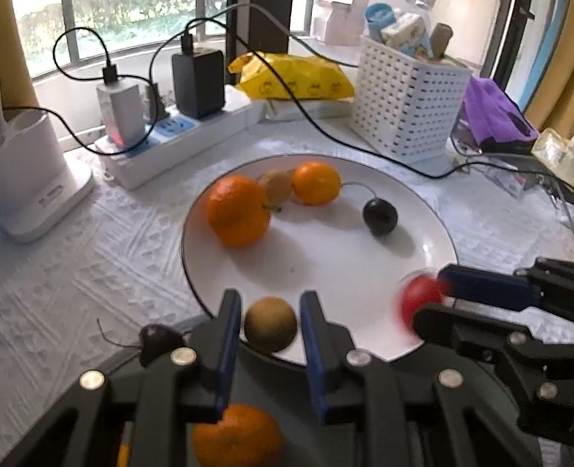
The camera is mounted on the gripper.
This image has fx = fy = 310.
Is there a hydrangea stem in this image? Nope.
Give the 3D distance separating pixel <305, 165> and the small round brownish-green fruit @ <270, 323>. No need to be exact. 14 cm.
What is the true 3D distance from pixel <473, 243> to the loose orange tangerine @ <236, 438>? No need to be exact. 24 cm.
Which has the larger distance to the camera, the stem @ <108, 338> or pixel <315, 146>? Pixel <315, 146>.
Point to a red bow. The camera can't see the red bow from here.
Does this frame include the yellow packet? Yep.
